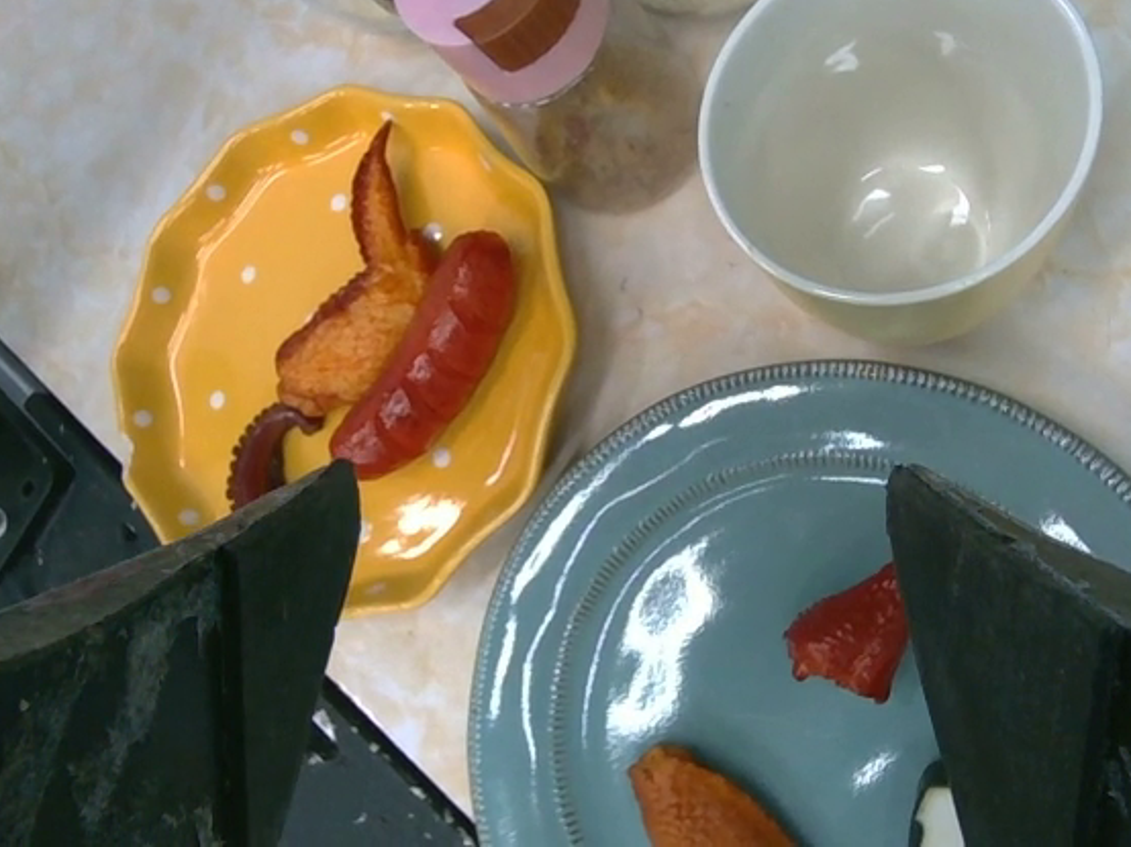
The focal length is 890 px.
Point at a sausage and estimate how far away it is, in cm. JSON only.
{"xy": [417, 396], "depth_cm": 28.6}
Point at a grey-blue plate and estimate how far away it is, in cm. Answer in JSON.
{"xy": [705, 525], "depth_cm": 27.2}
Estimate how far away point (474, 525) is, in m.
0.29
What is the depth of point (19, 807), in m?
0.07
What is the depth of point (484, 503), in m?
0.30
